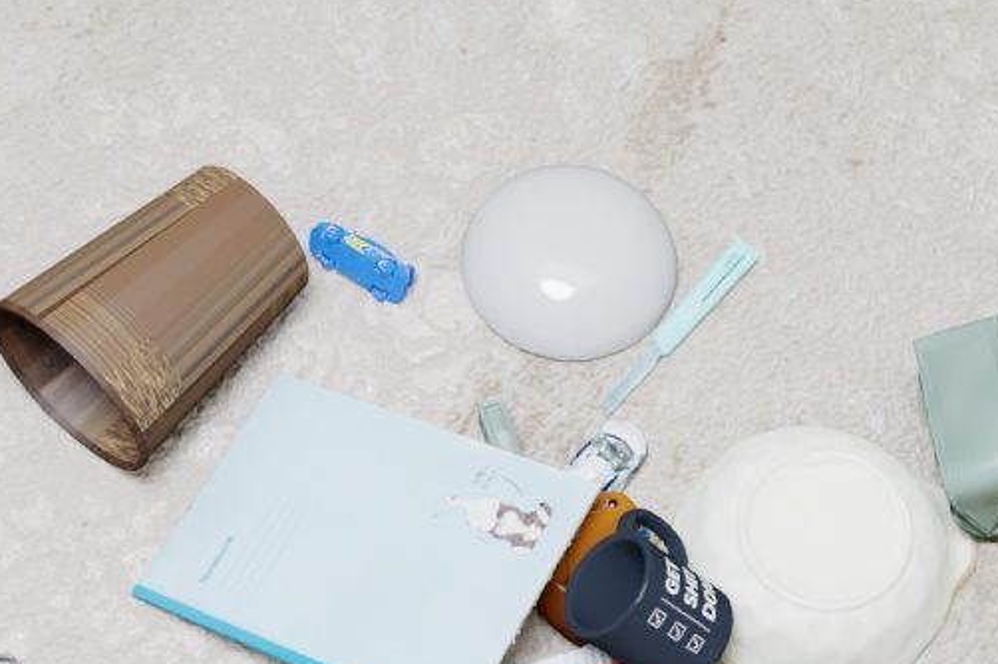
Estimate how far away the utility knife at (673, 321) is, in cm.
123.9
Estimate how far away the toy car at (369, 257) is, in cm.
123.9
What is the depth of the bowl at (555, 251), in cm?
123.4
